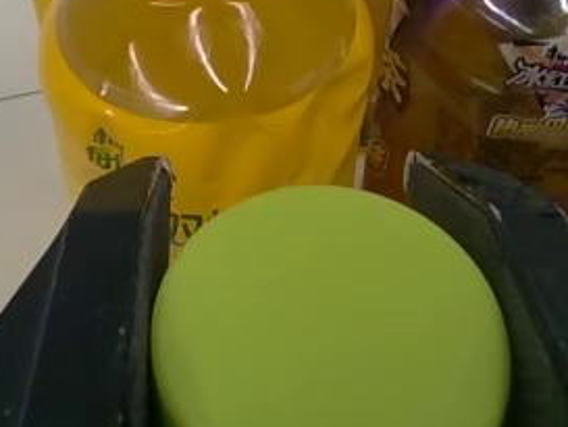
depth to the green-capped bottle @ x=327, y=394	6.8 cm
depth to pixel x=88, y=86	13.1 cm
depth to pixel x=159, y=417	6.9 cm
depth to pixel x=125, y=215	7.9 cm
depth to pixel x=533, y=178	17.6 cm
